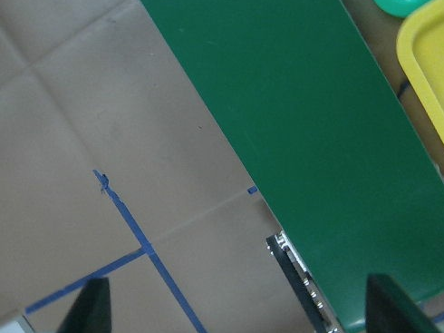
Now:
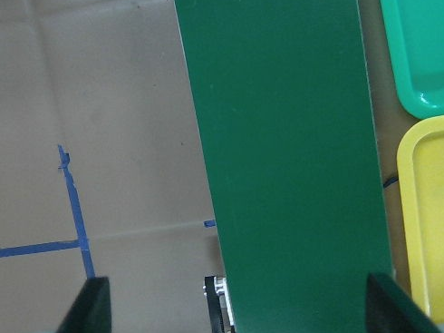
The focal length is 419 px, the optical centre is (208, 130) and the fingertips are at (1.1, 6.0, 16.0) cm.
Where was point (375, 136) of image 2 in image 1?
[370, 51]
